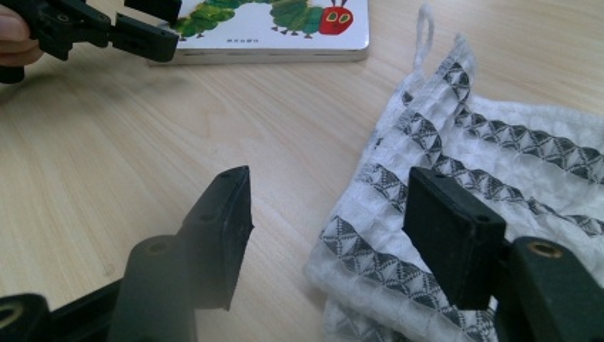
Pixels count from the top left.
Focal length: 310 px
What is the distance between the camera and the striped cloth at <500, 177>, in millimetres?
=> Maybe 152 mm.
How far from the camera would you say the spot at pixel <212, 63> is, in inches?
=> Roughly 9.7 in from the viewpoint.
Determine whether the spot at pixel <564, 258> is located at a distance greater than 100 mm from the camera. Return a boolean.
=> false
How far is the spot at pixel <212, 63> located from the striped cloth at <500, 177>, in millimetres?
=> Just about 214 mm.
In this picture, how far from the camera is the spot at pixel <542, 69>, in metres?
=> It's about 0.209 m away.
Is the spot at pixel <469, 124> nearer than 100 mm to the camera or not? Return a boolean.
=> false
